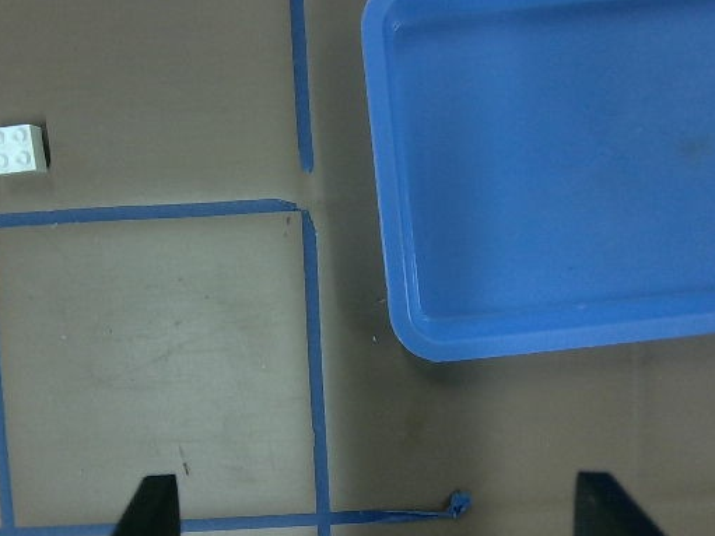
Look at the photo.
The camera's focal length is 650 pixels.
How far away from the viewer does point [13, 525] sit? Approximately 49.0 cm.
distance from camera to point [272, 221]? It's roughly 47.4 cm from the lens.
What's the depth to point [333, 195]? The camera is 47.4 cm from point [333, 195].
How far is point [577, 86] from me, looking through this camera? 47.1 cm or so.
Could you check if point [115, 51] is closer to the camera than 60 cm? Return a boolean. true
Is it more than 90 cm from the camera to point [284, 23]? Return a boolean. false
